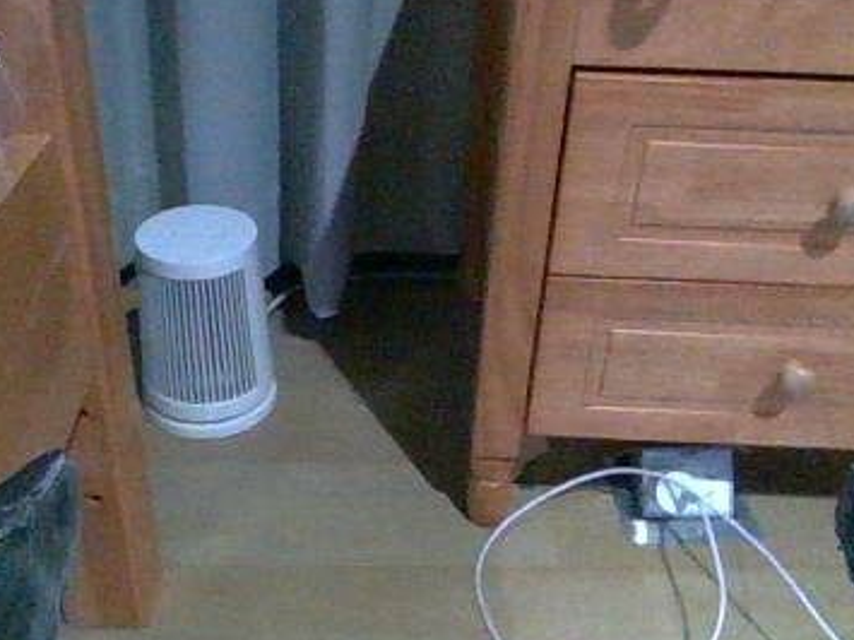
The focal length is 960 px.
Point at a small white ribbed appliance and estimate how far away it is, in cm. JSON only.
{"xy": [210, 376], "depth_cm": 93.4}
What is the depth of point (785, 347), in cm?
70.1
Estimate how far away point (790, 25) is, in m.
0.579
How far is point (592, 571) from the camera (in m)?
0.805
